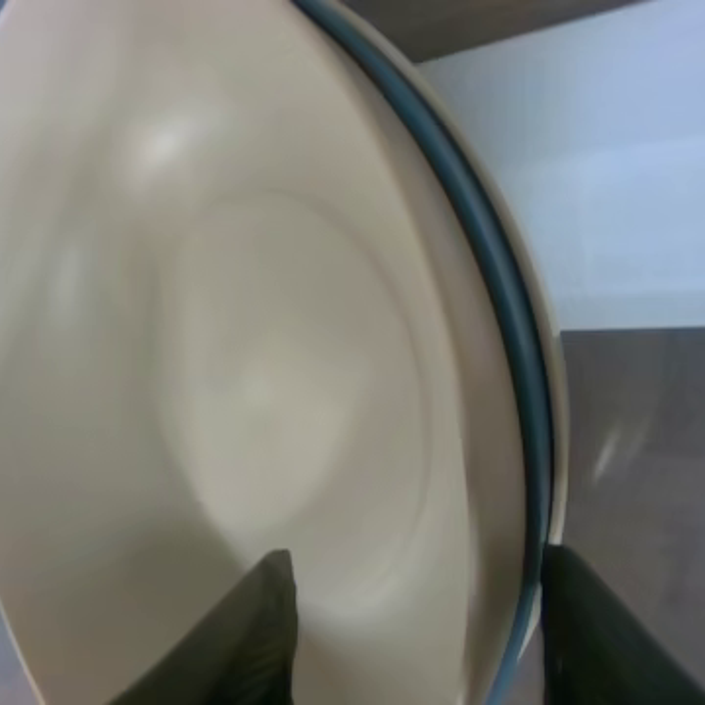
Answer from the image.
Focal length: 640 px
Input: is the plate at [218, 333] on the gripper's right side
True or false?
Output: False.
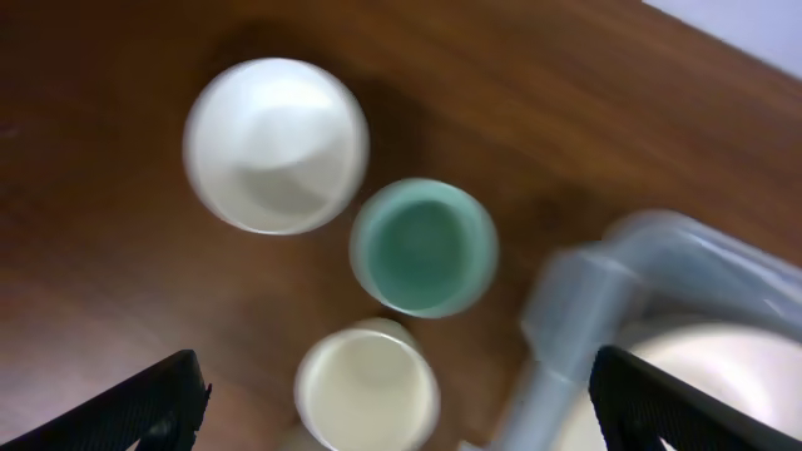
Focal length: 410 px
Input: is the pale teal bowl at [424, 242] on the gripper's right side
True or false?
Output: True.
